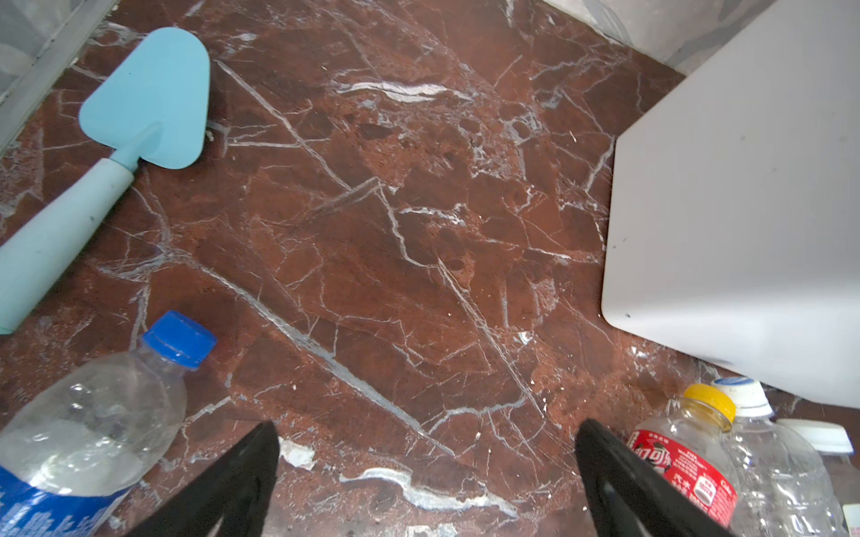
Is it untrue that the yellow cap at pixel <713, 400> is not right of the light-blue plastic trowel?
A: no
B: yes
B
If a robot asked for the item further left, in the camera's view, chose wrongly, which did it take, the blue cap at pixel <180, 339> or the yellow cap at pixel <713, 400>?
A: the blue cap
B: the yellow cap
B
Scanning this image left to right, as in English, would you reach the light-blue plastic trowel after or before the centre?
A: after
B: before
B
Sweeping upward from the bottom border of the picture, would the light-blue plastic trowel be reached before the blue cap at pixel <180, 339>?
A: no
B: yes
A
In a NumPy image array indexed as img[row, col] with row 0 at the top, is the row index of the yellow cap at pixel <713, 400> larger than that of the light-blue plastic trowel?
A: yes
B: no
A
